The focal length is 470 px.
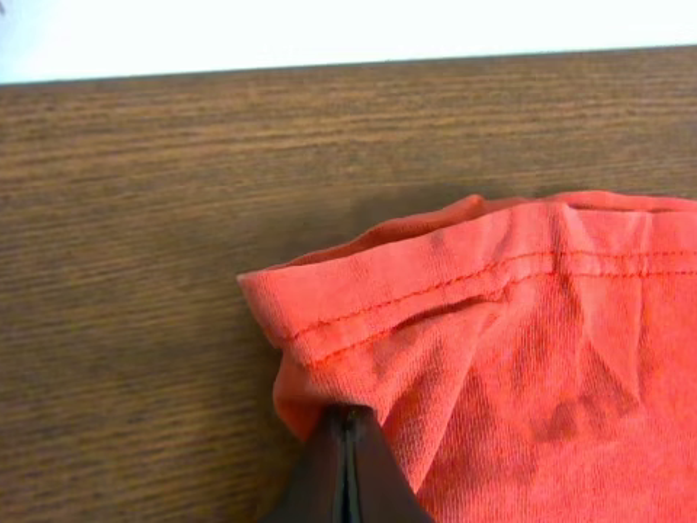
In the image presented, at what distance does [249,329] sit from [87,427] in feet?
0.129

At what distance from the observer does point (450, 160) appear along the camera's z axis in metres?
0.134

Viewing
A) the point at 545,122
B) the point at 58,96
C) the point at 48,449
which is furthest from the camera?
the point at 545,122

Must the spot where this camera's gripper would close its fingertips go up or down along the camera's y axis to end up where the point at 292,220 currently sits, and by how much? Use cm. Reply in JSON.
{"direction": "up", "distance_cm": 4.4}

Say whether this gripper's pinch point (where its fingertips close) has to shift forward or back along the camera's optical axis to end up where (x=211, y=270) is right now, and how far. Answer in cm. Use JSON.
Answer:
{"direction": "forward", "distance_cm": 1.8}

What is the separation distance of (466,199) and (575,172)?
0.128 feet

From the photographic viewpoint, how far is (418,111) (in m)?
0.137

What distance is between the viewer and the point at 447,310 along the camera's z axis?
0.119 meters

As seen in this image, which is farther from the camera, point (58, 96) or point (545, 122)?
point (545, 122)

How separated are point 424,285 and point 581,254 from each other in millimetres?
49

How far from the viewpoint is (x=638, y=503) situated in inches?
4.49

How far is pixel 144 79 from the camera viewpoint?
0.405ft

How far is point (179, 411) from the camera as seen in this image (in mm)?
104

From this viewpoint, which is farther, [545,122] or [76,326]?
[545,122]

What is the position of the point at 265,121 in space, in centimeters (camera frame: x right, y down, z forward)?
(-2.2, -3.8, 12.7)

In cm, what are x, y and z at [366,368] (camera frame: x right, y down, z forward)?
(0.4, 2.4, 10.8)

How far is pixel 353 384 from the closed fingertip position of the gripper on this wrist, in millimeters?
12

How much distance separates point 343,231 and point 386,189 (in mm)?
18

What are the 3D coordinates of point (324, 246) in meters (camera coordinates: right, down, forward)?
(-0.006, -0.004, 0.120)

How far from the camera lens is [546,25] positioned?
0.487 ft

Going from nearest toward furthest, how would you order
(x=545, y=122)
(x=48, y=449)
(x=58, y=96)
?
(x=48, y=449) → (x=58, y=96) → (x=545, y=122)

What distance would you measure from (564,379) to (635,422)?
0.022 meters

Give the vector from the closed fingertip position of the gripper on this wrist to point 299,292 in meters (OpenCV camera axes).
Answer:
(-0.011, -0.027, 0.013)

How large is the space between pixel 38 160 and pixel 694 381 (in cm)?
17.9

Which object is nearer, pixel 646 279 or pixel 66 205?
pixel 66 205

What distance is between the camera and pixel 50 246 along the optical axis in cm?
10.8

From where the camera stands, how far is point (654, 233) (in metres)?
0.138
